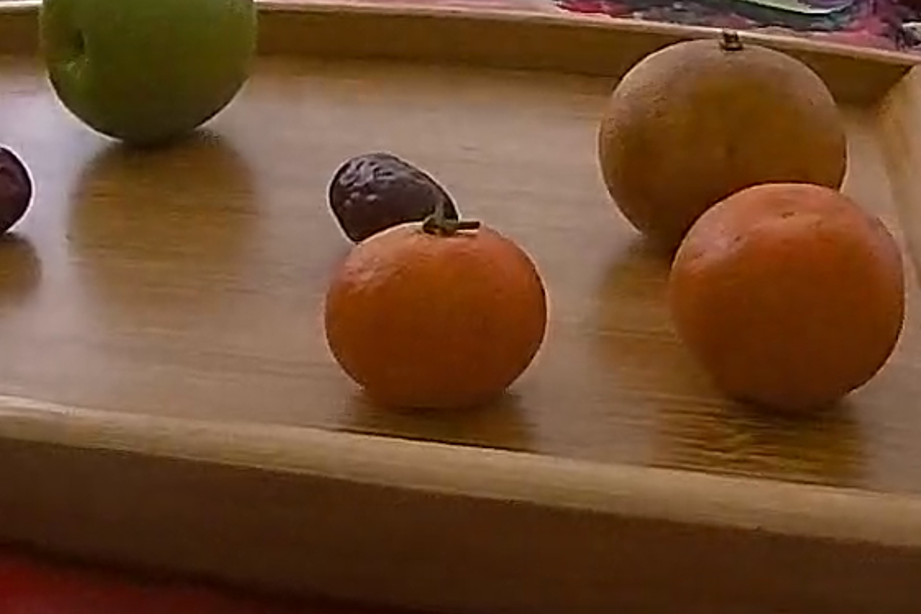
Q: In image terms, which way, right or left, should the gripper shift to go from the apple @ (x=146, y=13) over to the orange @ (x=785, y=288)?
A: right
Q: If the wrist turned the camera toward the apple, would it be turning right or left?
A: left
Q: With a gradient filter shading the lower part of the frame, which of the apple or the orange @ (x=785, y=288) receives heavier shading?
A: the orange
